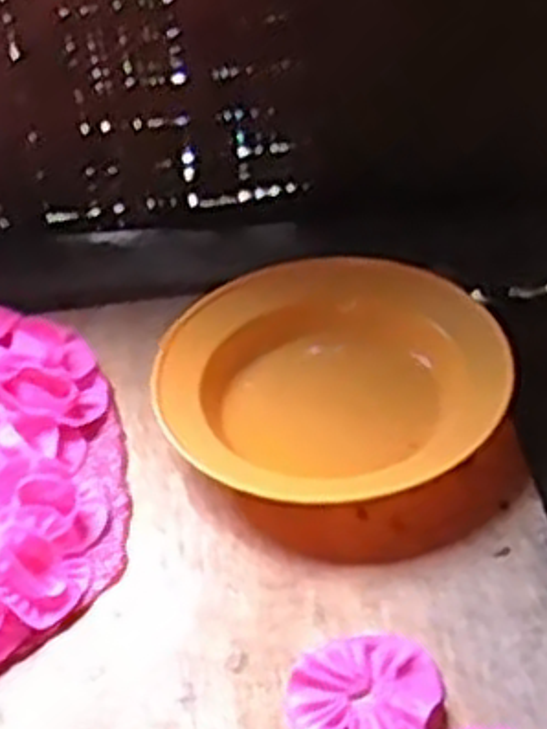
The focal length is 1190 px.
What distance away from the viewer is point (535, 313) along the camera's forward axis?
3.301 ft

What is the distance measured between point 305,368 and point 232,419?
0.062 m

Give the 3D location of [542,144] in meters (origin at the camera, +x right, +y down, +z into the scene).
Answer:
(0.213, -0.173, 0.962)

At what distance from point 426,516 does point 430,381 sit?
0.365 ft

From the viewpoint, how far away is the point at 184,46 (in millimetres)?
902

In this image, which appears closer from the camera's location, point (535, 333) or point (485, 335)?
point (485, 335)

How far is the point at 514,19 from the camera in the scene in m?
0.907

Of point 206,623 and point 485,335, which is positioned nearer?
point 206,623

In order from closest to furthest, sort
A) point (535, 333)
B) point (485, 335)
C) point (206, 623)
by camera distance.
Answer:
point (206, 623) < point (485, 335) < point (535, 333)

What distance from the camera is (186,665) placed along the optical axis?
63.1 centimetres

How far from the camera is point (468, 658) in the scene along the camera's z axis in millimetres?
612

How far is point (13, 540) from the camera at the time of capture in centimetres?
66.2

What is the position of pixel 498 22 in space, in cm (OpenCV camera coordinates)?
(16.6, -25.1, 90.9)

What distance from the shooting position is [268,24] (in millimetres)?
898

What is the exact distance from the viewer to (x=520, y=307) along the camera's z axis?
101.6 centimetres

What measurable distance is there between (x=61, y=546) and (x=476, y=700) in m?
0.247

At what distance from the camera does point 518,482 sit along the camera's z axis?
2.275 feet

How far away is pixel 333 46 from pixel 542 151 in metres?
0.188

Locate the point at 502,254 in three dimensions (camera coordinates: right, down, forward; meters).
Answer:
(0.191, -0.091, 1.009)

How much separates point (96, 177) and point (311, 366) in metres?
0.288

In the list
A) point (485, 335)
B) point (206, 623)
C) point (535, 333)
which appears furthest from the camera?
point (535, 333)

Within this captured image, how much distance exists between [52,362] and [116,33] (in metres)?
0.259
